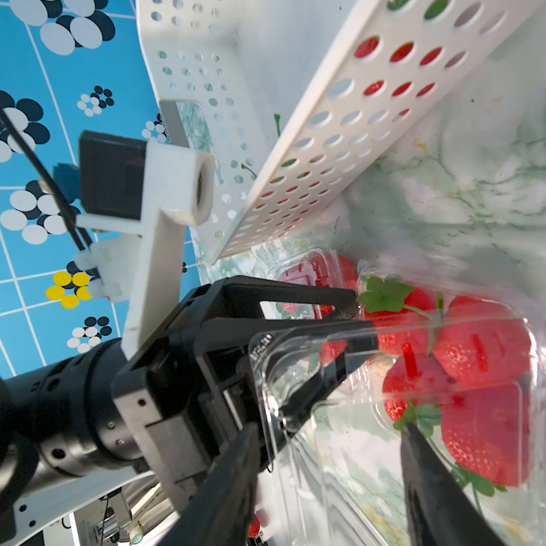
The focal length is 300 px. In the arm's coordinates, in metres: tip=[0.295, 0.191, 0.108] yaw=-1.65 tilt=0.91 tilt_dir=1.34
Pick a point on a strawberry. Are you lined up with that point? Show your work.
Strawberry: pixel (484, 346)
Where the gripper would land, going straight down: (433, 363)
Error right in the image ≈ 0.013 m
Error up in the image ≈ 0.009 m
Image right, in the arm's axes = (cos(yaw), sin(yaw)) = (cos(-1.65), sin(-1.65)) = (-0.079, -0.997)
Image up, in the arm's axes = (-sin(yaw), cos(yaw)) = (0.997, -0.079)
Move = error right × image right + error up × image up = 0.013 × (-0.079, -0.997) + 0.009 × (0.997, -0.079) = (0.008, -0.014) m
Target = tip + move = (0.295, 0.191) + (0.008, -0.014) = (0.303, 0.177) m
Distance to move = √(0.008² + (-0.014)²) = 0.016 m
Lined up (within 0.02 m)? 0.016 < 0.02, so yes
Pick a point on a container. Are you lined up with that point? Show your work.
Container: pixel (460, 370)
Where the gripper would land, going straight down: (433, 363)
Error right in the image ≈ 0.009 m
Error up in the image ≈ -0.001 m
Image right, in the arm's axes = (cos(yaw), sin(yaw)) = (cos(-1.65), sin(-1.65)) = (-0.079, -0.997)
Image up, in the arm's axes = (-sin(yaw), cos(yaw)) = (0.997, -0.079)
Move = error right × image right + error up × image up = 0.009 × (-0.079, -0.997) + (-0.001) × (0.997, -0.079) = (-0.002, -0.009) m
Target = tip + move = (0.295, 0.191) + (-0.002, -0.009) = (0.293, 0.182) m
Distance to move = √((-0.002)² + (-0.009)²) = 0.009 m
Lined up (within 0.02 m)? 0.009 < 0.02, so yes
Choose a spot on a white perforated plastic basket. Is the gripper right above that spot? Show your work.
White perforated plastic basket: pixel (232, 55)
Where the gripper would land, going straight down: (433, 363)
Error right in the image ≈ -0.252 m
Error up in the image ≈ 0.158 m
Image right, in the arm's axes = (cos(yaw), sin(yaw)) = (cos(-1.65), sin(-1.65)) = (-0.079, -0.997)
Image up, in the arm's axes = (-sin(yaw), cos(yaw)) = (0.997, -0.079)
Move = error right × image right + error up × image up = -0.252 × (-0.079, -0.997) + 0.158 × (0.997, -0.079) = (0.177, 0.239) m
Target = tip + move = (0.295, 0.191) + (0.177, 0.239) = (0.472, 0.430) m
Distance to move = √(0.177² + 0.239²) = 0.297 m
Lined up (within 0.02 m)? 0.297 ≥ 0.02, so no
